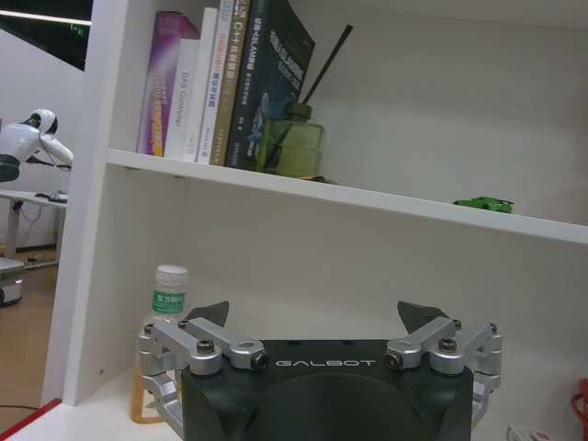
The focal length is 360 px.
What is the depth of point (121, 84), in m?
0.458
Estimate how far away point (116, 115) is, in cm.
45.9
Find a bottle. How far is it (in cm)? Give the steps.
Location: (290, 146)
Endpoints: (262, 135), (322, 144)
Apparent span = sqrt((322 - 262)^2 + (144 - 135)^2) = 61 px
Real span: about 9.1 cm
Distance = focal length * real span / apparent span = 360 * 9.1 / 61 = 53.7 cm
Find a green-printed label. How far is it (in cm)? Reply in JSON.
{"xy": [166, 302], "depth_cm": 47.1}
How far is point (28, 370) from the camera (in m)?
1.810
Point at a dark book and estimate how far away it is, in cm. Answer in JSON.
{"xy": [278, 43], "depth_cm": 52.5}
